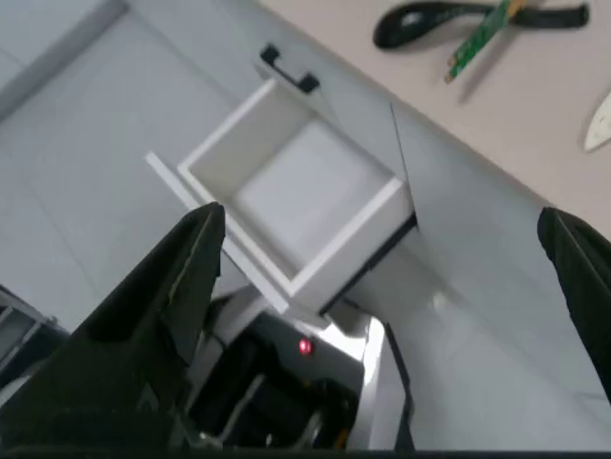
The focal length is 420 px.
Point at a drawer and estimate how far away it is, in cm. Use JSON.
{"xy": [317, 203], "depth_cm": 79.1}
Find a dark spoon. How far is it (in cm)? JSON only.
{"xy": [410, 21], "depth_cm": 34.9}
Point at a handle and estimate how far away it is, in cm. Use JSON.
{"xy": [308, 83], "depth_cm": 53.1}
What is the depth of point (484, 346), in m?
0.985
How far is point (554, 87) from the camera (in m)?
0.332
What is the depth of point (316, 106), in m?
0.607
